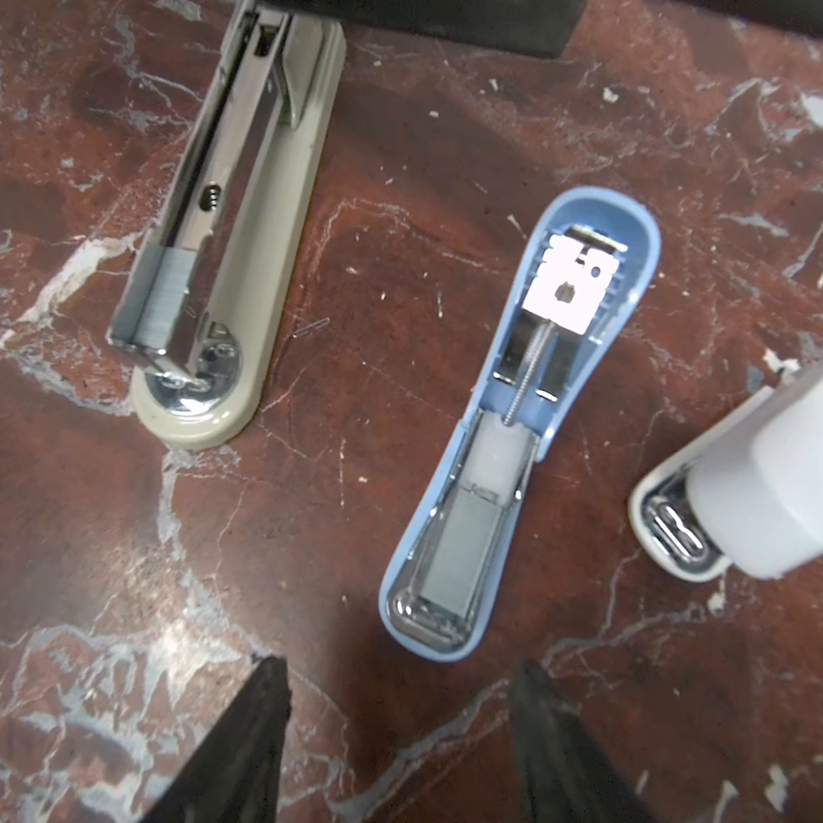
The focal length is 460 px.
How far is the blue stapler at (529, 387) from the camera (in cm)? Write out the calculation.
True span ≈ 11.2 cm
Opposite edges: (406, 648), (621, 195)
Apparent span = √((621 - 406)² + (648 - 195)²) = 501 px
Distance = focal length · true span / apparent span = 460 · 11.2 / 501 = 10.3 cm
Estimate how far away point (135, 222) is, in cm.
15.8
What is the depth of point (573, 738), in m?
0.07
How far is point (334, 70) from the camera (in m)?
0.17
